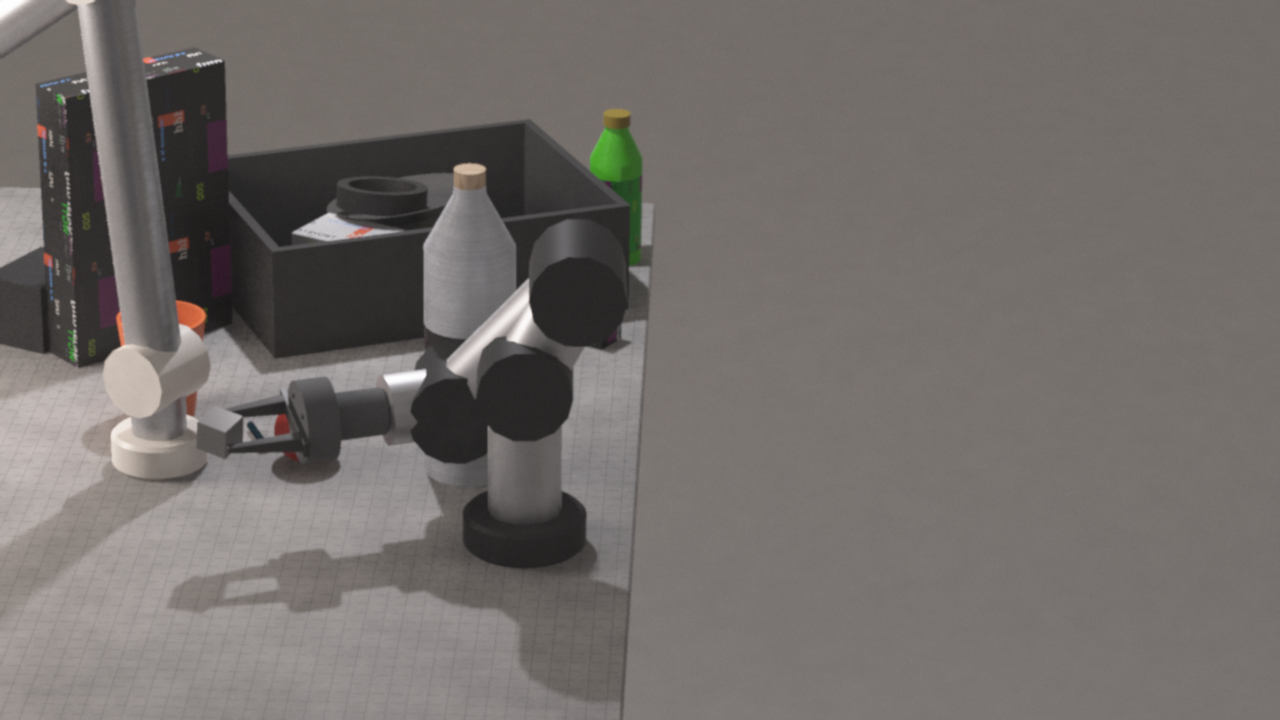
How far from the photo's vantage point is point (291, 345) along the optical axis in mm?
3849

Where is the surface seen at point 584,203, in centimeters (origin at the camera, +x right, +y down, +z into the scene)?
(-6.1, -17.2, 404.3)

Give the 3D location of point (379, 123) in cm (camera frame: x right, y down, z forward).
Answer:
(-52.2, -47.4, 737.6)

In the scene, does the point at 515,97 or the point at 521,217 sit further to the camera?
the point at 515,97

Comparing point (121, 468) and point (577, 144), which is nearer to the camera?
point (121, 468)

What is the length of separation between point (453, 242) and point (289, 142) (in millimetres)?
3835

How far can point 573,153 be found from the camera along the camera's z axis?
7230 millimetres

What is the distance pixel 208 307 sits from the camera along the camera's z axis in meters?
3.903

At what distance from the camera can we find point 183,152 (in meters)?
3.818

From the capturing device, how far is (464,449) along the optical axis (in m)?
3.437

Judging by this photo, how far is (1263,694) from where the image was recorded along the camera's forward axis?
17.027 ft

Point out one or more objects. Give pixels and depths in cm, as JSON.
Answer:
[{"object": "box", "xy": [185, 197], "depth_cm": 383.8}]

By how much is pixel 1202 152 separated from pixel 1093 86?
436 millimetres

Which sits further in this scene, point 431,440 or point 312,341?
point 312,341

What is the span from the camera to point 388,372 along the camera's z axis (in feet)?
12.528

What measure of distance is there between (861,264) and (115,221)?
3.335 metres

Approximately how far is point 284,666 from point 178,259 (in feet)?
2.509

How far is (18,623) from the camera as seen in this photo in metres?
3.279
